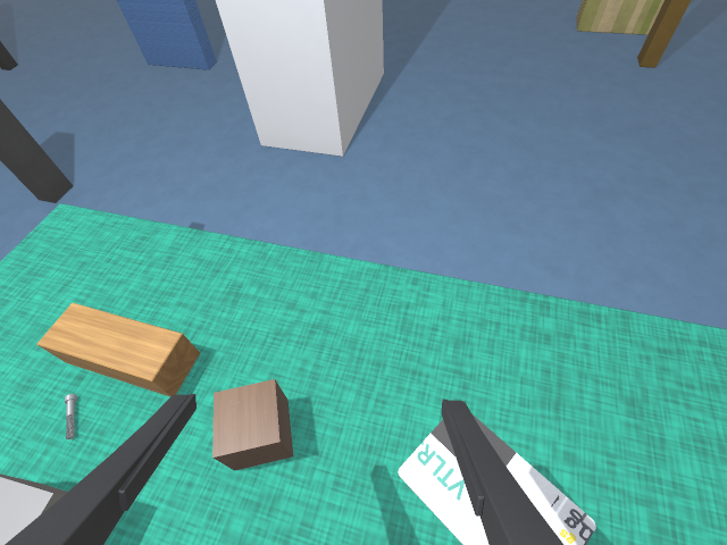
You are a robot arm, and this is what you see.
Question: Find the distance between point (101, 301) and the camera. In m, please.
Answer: 0.297

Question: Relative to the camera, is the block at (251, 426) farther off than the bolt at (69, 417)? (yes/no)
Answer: No

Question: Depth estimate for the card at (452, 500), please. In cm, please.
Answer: 20.6

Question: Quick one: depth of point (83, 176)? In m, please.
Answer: 1.474

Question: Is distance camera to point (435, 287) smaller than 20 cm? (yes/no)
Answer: No

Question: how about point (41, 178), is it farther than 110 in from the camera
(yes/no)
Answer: No

